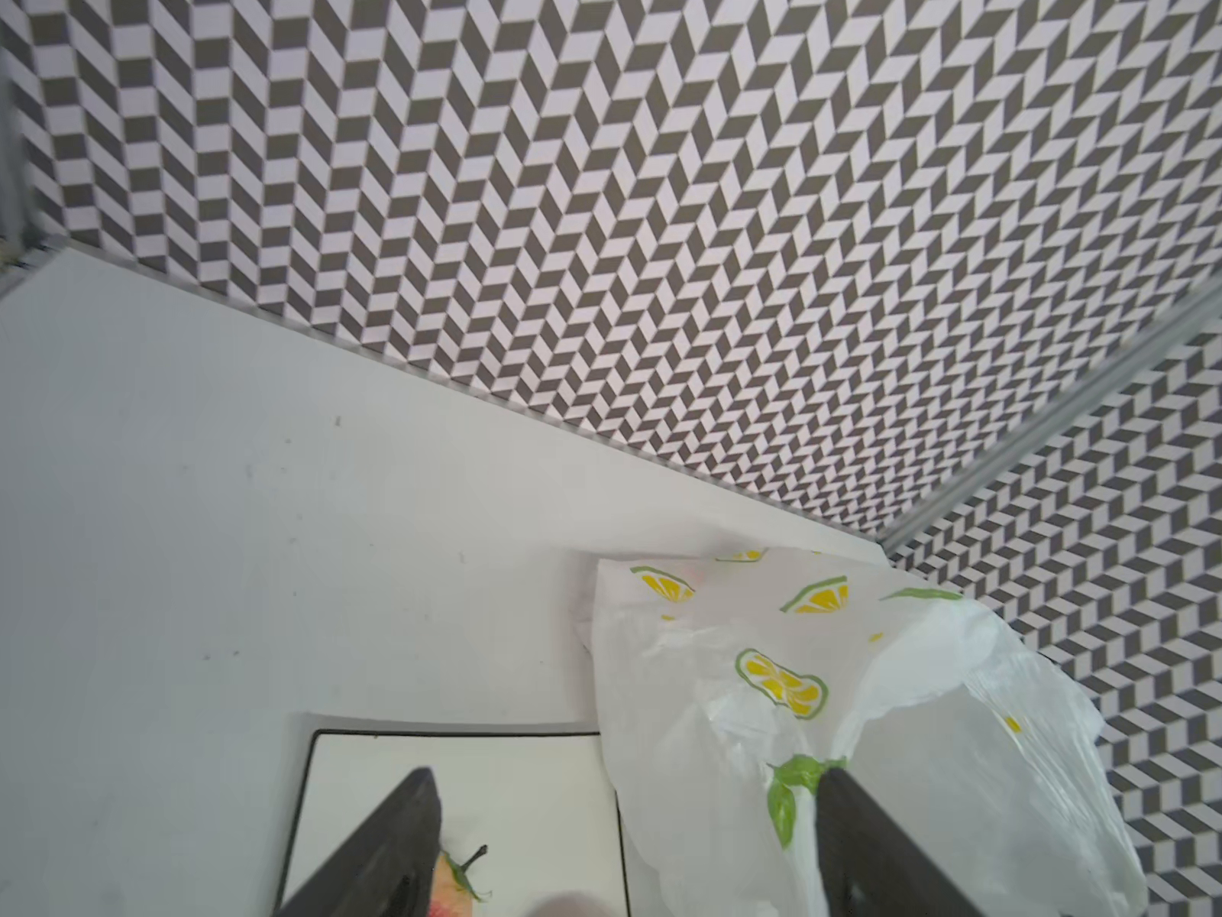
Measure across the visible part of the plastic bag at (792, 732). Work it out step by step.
Actual size: about 33.0 cm
Edges: (601, 732), (1097, 732)
Size in the image = 1097 - 601 = 496 px
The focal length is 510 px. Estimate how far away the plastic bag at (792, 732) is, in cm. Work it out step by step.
Depth = focal length * actual size / size in the image = 510 * 33.0 / 496 = 33.9 cm
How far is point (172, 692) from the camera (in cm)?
31.1
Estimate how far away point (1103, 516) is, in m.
0.705
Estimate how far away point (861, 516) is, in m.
0.903
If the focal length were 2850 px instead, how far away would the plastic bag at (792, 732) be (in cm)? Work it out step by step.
Depth = focal length * actual size / size in the image = 2850 * 33.0 / 496 = 189.6 cm
